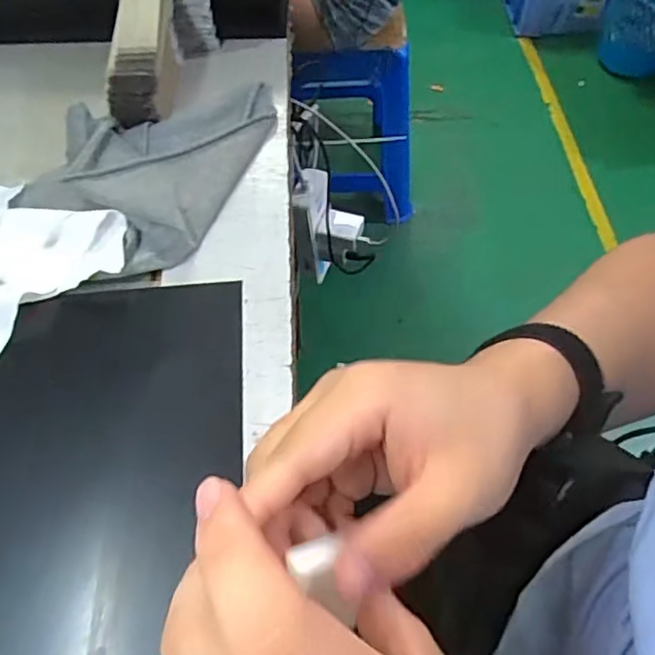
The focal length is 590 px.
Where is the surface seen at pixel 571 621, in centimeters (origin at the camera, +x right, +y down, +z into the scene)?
(13.2, 15.9, 36.1)

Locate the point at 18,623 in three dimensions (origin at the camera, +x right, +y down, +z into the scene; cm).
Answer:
(-13.7, 12.9, 26.4)

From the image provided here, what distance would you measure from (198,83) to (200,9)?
0.063 meters

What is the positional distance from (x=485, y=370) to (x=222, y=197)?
0.696 feet

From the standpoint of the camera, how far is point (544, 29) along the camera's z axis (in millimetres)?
2300

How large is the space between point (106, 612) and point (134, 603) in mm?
12

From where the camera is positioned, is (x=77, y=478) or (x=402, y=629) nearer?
(x=402, y=629)

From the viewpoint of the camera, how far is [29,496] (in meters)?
0.295

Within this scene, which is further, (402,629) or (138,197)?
(138,197)

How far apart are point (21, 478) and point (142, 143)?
9.22 inches

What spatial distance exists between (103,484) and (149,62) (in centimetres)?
27.5

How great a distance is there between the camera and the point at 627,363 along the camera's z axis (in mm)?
351

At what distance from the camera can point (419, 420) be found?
232 mm

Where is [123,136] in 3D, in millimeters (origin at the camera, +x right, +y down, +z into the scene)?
(-149, -139, 404)

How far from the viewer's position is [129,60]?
1.250 ft

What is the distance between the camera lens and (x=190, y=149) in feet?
1.322

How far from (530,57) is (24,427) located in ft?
7.819

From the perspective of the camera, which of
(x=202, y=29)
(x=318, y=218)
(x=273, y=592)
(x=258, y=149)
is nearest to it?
(x=273, y=592)

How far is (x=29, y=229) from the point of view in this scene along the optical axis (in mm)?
364

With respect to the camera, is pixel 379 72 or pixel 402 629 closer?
pixel 402 629

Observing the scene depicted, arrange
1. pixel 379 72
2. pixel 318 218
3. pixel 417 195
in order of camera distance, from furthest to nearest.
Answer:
pixel 417 195 → pixel 379 72 → pixel 318 218

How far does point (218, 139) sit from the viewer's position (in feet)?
1.337

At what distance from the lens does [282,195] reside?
1.302ft
